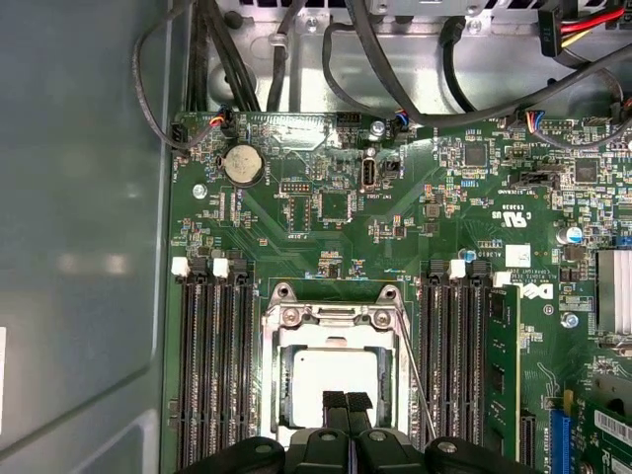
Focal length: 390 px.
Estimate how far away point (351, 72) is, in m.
0.23
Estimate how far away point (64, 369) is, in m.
0.13
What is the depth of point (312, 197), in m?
0.21
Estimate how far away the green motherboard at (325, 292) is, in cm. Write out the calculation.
Actual size ≈ 22.5 cm
Edges: (168, 291), (598, 294)
Size in pixels = sqrt((598 - 168)^2 + (294 - 291)^2) = 430 px
Distance = focal length * actual size / size in pixels = 390 * 22.5 / 430 = 20.4 cm
